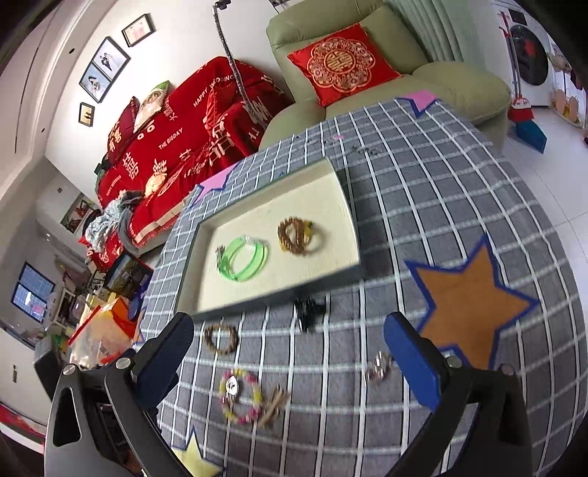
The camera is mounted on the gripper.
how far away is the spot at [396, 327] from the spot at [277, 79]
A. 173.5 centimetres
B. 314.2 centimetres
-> A
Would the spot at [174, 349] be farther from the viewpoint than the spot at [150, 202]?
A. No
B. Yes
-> A
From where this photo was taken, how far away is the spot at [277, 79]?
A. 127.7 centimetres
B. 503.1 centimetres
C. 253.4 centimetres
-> A
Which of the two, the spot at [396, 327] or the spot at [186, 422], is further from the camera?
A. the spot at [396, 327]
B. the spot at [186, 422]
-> B
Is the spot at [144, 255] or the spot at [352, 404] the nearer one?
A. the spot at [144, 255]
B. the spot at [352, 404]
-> B
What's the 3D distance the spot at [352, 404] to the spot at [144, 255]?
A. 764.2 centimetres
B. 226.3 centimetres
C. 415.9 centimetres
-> B
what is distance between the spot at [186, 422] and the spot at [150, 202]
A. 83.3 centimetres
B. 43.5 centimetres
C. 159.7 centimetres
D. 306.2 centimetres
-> C
